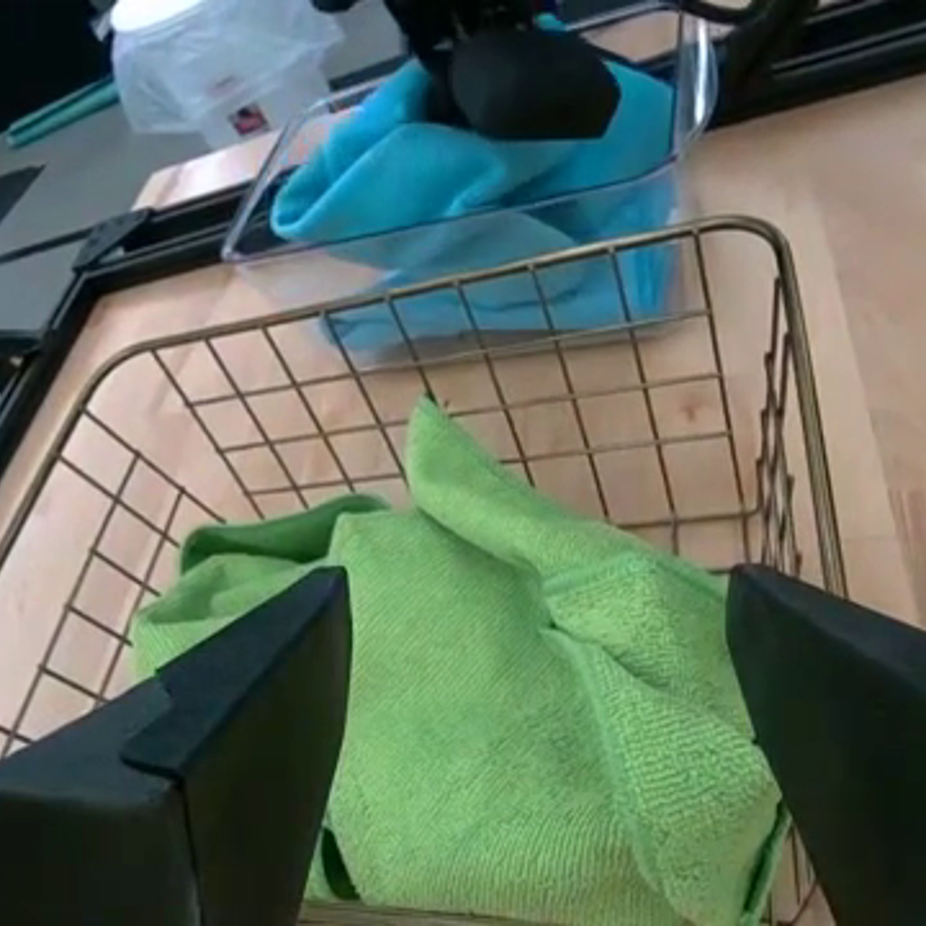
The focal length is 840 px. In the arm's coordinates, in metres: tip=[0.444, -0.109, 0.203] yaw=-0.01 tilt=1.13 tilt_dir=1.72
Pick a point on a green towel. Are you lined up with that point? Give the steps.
Green towel: pixel (505, 695)
Going straight down, the gripper lands at: (680, 898)
Error right in the image ≈ -0.050 m
Error up in the image ≈ 0.078 m
Image right, in the arm's axes = (cos(yaw), sin(yaw)) = (cos(-0.01), sin(-0.01)) = (1.000, -0.010)
Image up, in the arm's axes = (-sin(yaw), cos(yaw)) = (0.010, 1.000)
Move = error right × image right + error up × image up = -0.050 × (1.000, -0.010) + 0.078 × (0.010, 1.000) = (-0.049, 0.079) m
New position = tip + move = (0.444, -0.109) + (-0.049, 0.079) = (0.395, -0.030) m
Distance to move = √((-0.049)² + 0.079²) = 0.093 m
Lined up (within 0.02 m)? 0.093 ≥ 0.02, so no
